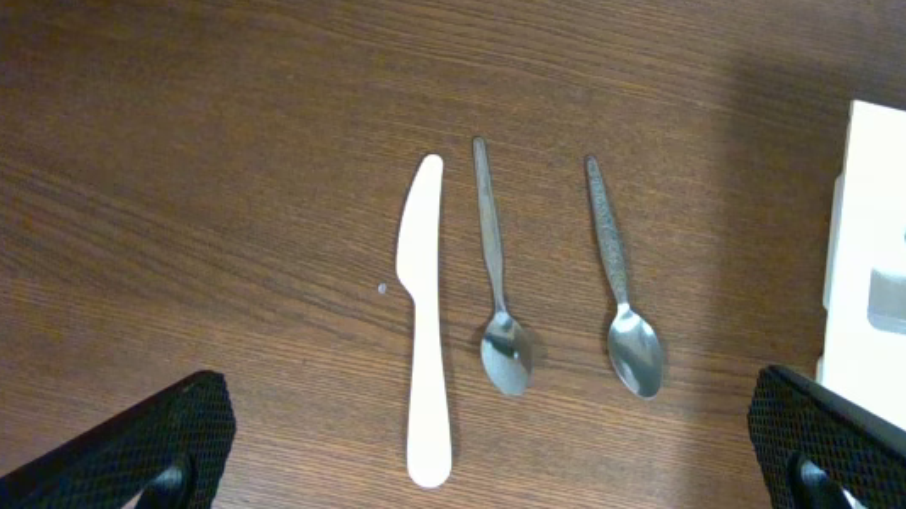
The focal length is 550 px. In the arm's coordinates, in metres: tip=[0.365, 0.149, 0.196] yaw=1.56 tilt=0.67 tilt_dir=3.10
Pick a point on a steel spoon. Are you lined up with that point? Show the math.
Steel spoon: pixel (635, 348)
Where the gripper would land, going straight down: (485, 348)
Offset right in the image ≈ 0.081 m
Offset up in the image ≈ 0.000 m
Image right, in the arm's axes = (cos(yaw), sin(yaw)) = (cos(1.56), sin(1.56)) = (0.011, 1.000)
Image up, in the arm's axes = (-sin(yaw), cos(yaw)) = (-1.000, 0.011)
Move = offset right · image right + offset up · image up = 0.081 · (0.011, 1.000) + 0.000 · (-1.000, 0.011) = (0.001, 0.081) m
New position = tip + move = (0.365, 0.149) + (0.001, 0.081) = (0.366, 0.230) m
Distance to move = √(0.001² + 0.081²) = 0.081 m
Lined up (within 0.02 m)? 0.081 ≥ 0.02, so no
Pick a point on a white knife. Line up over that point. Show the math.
White knife: pixel (416, 251)
Where the gripper would land, going straight down: (485, 348)
Offset right in the image ≈ -0.039 m
Offset up in the image ≈ 0.052 m
Image right, in the arm's axes = (cos(yaw), sin(yaw)) = (cos(1.56), sin(1.56)) = (0.011, 1.000)
Image up, in the arm's axes = (-sin(yaw), cos(yaw)) = (-1.000, 0.011)
Move = offset right · image right + offset up · image up = -0.039 · (0.011, 1.000) + 0.052 · (-1.000, 0.011) = (-0.052, -0.038) m
New position = tip + move = (0.365, 0.149) + (-0.052, -0.038) = (0.313, 0.111) m
Distance to move = √((-0.052)² + (-0.038)²) = 0.064 m
Already lined up (within 0.02 m)? 0.064 ≥ 0.02, so no
